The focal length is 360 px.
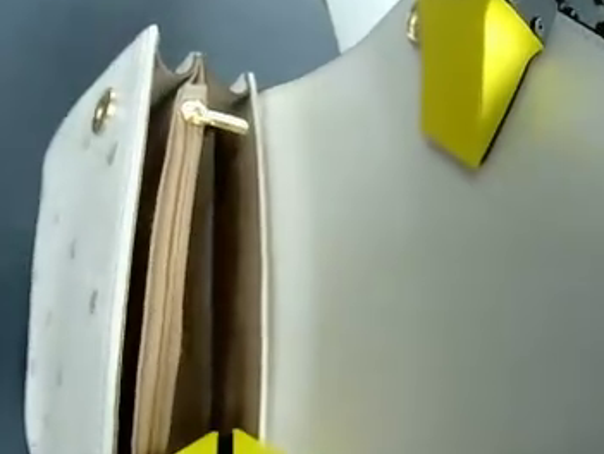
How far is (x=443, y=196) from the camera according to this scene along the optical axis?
0.291ft

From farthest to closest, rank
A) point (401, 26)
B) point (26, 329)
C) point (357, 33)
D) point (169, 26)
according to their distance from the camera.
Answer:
point (357, 33) → point (169, 26) → point (26, 329) → point (401, 26)

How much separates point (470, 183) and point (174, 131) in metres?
0.087

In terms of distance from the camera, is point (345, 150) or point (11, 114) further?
point (11, 114)

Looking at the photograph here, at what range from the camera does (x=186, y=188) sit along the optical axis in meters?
0.106

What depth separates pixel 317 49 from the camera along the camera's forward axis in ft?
1.628

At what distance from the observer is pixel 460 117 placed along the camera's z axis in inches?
3.03

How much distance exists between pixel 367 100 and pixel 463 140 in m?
0.044

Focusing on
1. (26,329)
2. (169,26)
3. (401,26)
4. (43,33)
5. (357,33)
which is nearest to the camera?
(401,26)

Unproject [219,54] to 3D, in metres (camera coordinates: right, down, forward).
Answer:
(-0.074, -0.181, 0.341)

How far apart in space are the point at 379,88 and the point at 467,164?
4.2 centimetres

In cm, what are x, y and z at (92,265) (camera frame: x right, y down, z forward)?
(-6.2, 1.0, 9.6)

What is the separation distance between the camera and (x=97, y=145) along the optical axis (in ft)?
0.374

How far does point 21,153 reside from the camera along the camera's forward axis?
0.180 metres

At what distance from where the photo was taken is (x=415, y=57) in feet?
0.322

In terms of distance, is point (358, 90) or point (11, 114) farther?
point (11, 114)

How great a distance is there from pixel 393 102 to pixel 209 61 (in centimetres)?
27.9

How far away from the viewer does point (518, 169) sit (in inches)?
2.86

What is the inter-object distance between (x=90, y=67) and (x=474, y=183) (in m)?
0.275

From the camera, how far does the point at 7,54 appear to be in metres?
0.183

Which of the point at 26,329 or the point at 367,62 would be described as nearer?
the point at 367,62

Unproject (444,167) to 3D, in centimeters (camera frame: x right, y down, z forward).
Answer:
(3.7, -1.6, 8.9)

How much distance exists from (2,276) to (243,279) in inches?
5.95
